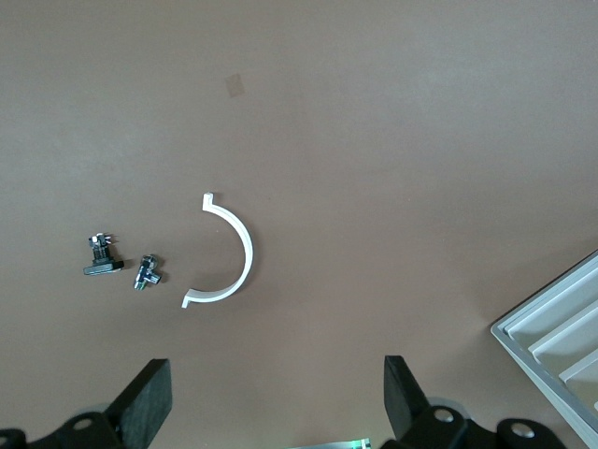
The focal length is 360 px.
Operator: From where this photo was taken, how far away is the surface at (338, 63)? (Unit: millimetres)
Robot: 521 mm
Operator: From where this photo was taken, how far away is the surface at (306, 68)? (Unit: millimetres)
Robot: 525 mm
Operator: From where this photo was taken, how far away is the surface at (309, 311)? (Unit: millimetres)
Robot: 606 mm
